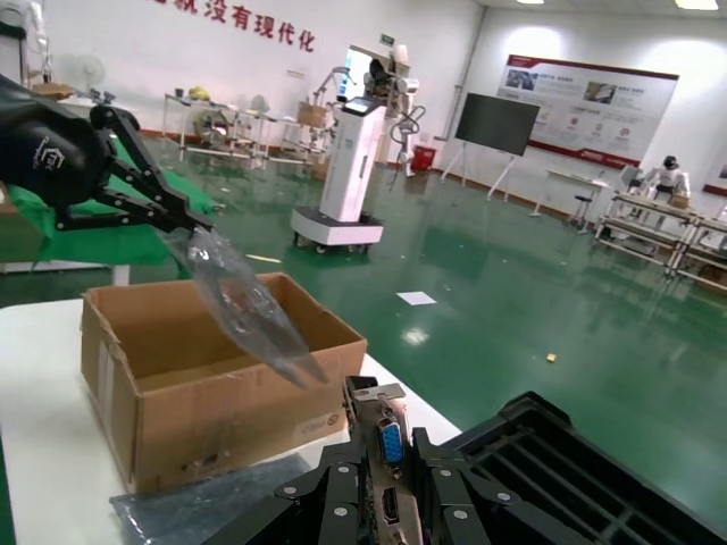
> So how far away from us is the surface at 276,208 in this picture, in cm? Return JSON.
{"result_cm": 450.8}
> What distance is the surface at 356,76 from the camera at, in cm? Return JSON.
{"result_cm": 678.8}
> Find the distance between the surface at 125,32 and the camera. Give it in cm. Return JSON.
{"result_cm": 496.9}
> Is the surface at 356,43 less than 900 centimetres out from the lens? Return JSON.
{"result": true}
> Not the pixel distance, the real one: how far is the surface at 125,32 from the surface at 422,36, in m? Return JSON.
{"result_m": 4.398}
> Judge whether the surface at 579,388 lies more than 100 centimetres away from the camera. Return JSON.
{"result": true}
